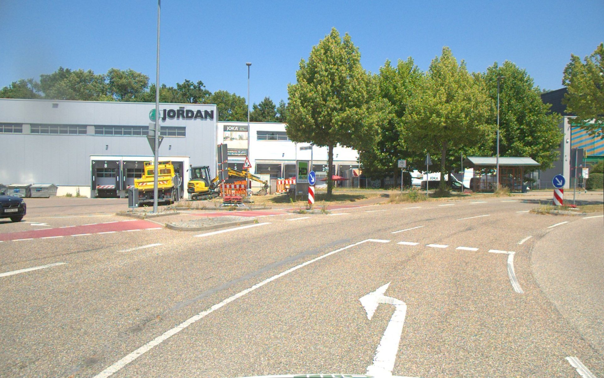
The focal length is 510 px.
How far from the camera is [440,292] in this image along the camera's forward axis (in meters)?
7.37

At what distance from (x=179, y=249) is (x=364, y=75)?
73.1 feet

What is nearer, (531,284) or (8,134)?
(531,284)

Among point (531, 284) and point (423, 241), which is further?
point (423, 241)

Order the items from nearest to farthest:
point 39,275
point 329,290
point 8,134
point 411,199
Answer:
point 329,290 < point 39,275 < point 411,199 < point 8,134

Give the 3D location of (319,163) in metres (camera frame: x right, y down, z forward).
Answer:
(1.75, -3.07, 70.91)

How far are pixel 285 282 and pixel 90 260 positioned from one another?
13.3ft

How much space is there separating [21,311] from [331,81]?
2739cm

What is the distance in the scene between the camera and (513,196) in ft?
116

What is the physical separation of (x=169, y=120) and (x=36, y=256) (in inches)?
2193

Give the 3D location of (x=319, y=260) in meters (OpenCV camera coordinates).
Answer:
(0.24, 1.39, 9.90)

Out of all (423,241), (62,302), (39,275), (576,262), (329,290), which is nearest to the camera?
(62,302)

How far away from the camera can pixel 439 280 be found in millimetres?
8152

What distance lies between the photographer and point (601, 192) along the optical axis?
135 feet

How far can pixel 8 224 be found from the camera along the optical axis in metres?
20.1

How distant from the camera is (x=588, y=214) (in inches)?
915

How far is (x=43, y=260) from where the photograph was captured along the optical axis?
938 cm

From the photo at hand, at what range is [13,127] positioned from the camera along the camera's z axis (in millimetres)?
61483

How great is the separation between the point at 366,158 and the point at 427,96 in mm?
14998

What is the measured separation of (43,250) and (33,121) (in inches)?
2309

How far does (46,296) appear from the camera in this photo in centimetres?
653

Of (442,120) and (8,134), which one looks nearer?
(442,120)

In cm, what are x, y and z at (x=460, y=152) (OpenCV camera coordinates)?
(1291, -266, 4265)
